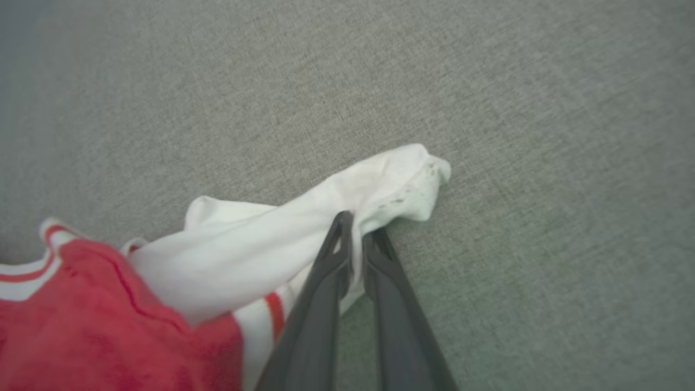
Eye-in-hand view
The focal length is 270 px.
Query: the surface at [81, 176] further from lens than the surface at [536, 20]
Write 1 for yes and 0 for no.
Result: 1
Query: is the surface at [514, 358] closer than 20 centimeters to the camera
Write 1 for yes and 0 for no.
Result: 1
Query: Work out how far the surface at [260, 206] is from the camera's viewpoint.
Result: 10.9 centimeters
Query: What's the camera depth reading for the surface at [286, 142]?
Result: 11.3 centimeters
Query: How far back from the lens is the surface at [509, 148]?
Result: 9.6 centimeters
